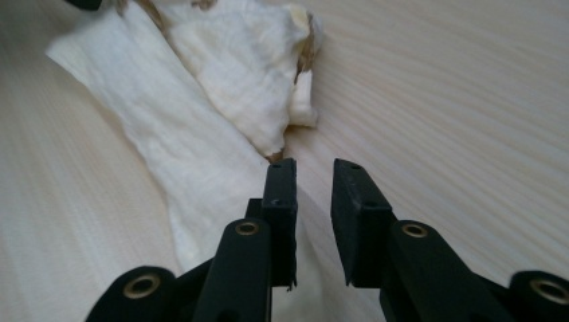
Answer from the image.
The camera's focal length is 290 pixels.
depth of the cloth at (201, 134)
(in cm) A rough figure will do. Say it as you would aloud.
fifteen centimetres
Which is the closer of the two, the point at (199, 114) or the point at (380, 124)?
the point at (199, 114)
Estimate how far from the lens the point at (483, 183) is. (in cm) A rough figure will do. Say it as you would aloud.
fifteen centimetres
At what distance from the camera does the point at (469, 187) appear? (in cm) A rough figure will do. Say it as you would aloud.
fifteen centimetres
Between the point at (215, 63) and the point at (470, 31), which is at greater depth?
the point at (470, 31)
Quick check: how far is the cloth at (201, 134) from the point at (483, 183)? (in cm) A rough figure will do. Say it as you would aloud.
fifteen centimetres
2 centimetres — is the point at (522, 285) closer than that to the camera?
nope
